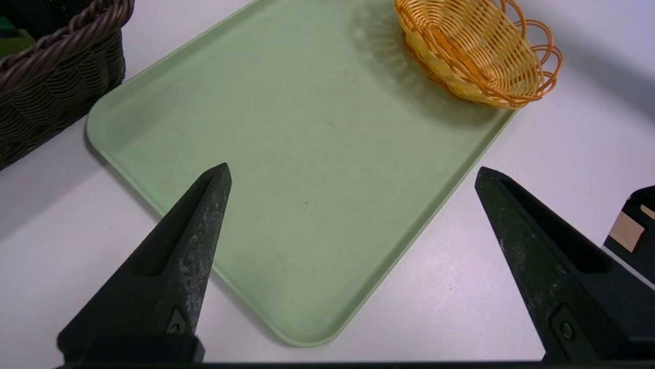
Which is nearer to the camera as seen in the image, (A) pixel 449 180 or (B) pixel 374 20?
(A) pixel 449 180

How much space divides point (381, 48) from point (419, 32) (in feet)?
0.186

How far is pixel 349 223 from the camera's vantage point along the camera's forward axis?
279 mm

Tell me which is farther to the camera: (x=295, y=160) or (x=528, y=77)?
(x=528, y=77)

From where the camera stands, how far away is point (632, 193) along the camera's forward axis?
337mm

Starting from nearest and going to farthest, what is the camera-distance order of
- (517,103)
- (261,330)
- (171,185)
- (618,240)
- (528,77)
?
(261,330) < (171,185) < (517,103) < (528,77) < (618,240)

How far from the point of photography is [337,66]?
0.330 metres

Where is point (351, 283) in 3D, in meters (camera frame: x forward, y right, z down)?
(0.263, 0.019, 0.076)

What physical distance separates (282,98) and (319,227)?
0.415 ft

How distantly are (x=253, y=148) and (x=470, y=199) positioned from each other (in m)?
0.203

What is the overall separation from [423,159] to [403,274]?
0.109m

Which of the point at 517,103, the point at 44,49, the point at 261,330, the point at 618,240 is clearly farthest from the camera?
the point at 618,240

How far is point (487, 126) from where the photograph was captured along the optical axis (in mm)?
332

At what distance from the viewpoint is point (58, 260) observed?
23.9 cm

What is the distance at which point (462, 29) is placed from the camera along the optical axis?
1.143 feet

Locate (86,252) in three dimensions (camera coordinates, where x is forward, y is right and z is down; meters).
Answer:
(0.243, -0.179, 0.049)

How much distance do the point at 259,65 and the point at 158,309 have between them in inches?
11.35

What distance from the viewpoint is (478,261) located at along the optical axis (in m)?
0.286

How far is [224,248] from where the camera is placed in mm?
257

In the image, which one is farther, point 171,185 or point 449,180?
point 449,180

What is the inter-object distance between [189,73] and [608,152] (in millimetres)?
434

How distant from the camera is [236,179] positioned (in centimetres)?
27.7

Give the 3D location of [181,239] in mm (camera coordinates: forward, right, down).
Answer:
(83, -37, 13)
